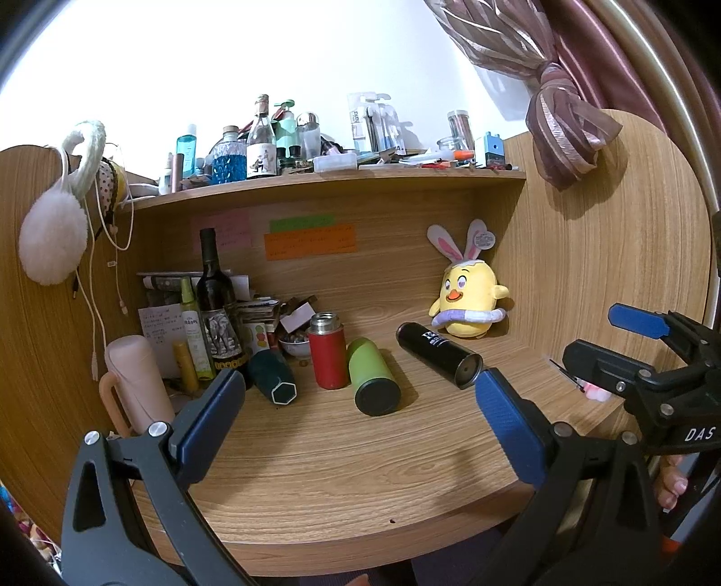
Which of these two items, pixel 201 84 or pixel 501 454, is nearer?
pixel 501 454

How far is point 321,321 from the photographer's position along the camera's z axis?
0.450 metres

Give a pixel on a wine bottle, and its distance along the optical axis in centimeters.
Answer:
[217, 306], 42.1 centimeters

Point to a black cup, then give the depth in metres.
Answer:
[439, 354], 0.451 metres

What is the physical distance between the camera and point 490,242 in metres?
0.607

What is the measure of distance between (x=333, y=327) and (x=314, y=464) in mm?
224

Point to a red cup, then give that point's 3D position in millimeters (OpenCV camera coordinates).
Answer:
(327,357), at (-54, 108, 448)

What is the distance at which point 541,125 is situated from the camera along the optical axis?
28.1cm

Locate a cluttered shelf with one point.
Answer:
(337, 181)

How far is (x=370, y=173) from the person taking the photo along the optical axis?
0.402 meters

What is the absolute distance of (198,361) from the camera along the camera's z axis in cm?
45.2

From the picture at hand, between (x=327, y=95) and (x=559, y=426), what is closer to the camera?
(x=559, y=426)

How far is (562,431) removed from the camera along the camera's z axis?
0.061 meters

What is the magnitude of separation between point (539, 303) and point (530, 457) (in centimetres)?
52.9

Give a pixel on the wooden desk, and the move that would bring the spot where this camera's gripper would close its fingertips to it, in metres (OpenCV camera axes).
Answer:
[337,451], offset (-0.030, 0.170, 0.181)

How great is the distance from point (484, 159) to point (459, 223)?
0.206m

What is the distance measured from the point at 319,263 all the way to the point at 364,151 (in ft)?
0.920

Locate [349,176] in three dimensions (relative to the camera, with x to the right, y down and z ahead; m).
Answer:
(-0.018, -0.176, 0.396)

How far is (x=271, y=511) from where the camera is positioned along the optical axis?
0.212m

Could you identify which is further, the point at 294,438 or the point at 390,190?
the point at 390,190

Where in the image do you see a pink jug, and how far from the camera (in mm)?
[136,384], 275 mm

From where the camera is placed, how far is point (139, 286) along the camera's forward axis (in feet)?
1.366

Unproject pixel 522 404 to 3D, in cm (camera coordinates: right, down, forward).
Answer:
(5.6, 3.9, 7.7)
